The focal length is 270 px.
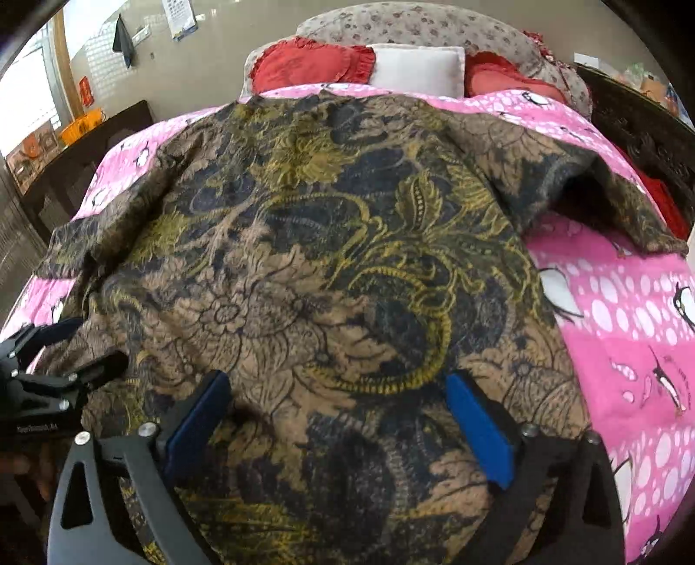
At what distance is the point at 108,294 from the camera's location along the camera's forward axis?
0.15 meters

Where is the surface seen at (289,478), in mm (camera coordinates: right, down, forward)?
(-17, 66, 80)

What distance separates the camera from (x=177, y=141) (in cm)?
26.5

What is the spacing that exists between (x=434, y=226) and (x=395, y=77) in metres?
0.66

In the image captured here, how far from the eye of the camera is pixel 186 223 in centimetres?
19.7

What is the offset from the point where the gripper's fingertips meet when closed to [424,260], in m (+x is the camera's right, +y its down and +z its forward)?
(0.048, -0.057, 0.011)

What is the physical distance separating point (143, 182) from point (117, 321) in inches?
6.39

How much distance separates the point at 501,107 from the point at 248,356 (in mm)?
485

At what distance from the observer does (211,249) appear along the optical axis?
17.3 centimetres

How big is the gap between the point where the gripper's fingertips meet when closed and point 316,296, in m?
0.04

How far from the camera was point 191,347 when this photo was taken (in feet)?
0.41

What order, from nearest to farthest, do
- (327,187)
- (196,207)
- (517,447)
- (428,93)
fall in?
1. (517,447)
2. (327,187)
3. (196,207)
4. (428,93)

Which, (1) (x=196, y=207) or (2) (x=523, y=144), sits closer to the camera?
(2) (x=523, y=144)

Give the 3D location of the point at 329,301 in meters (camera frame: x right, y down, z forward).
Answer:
(-0.003, 0.003, 0.128)

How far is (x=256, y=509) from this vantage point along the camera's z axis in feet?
0.24

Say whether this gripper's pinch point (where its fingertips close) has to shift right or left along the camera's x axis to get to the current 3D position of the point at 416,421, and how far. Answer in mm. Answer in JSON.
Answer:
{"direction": "right", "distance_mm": 30}

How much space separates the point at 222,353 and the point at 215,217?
124mm

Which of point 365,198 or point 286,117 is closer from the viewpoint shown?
point 365,198

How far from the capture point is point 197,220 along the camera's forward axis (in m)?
0.20

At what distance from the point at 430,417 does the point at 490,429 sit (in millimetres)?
28

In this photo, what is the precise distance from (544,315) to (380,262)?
92mm

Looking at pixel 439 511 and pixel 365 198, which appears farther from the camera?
pixel 365 198

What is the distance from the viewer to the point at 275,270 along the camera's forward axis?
0.14 m

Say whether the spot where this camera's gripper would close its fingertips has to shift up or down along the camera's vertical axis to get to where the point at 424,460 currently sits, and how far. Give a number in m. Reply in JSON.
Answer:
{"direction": "down", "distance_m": 0.022}

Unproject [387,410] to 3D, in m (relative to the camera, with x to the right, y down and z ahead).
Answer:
(0.020, 0.043, 0.094)

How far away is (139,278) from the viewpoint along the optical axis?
0.551 ft

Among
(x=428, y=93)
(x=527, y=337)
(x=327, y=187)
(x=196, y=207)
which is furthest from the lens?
(x=428, y=93)
